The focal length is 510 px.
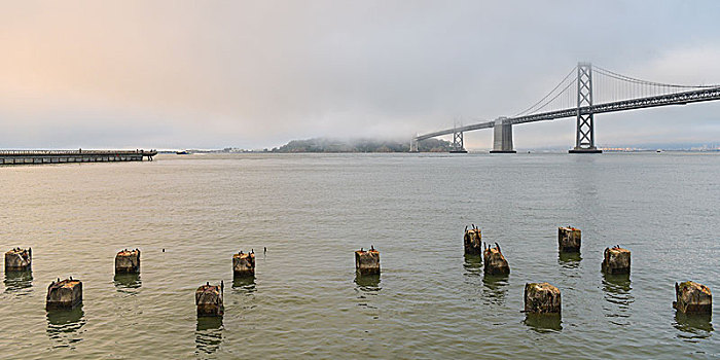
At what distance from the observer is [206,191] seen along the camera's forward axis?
43094 millimetres

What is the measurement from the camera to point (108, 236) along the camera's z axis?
67.2 ft

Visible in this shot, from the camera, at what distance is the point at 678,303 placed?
10914mm

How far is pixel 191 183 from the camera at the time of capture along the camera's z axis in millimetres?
54250

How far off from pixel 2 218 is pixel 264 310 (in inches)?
848

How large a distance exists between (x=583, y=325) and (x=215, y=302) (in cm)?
750

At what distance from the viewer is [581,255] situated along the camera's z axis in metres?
16.4

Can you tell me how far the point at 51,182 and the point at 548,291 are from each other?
182ft

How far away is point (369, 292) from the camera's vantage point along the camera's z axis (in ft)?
40.7

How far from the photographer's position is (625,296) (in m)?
12.1

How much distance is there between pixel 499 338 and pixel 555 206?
2271cm

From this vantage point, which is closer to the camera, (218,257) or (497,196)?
(218,257)

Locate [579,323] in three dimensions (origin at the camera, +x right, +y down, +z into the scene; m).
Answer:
(4.47, 2.92, 10.33)

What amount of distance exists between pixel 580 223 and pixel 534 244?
6587mm

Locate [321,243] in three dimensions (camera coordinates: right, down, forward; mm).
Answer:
(-1415, 2320, 18625)

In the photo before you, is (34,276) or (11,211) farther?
(11,211)

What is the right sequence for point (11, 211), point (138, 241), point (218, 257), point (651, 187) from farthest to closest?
point (651, 187) → point (11, 211) → point (138, 241) → point (218, 257)

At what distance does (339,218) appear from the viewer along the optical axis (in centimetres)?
2539

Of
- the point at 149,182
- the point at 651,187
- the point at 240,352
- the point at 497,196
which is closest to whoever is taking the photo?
the point at 240,352

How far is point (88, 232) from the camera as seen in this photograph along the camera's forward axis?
832 inches

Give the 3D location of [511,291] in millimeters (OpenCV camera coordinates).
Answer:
(3719, 2735, 12445)

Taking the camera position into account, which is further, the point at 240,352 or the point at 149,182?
the point at 149,182

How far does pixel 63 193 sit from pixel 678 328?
41828mm
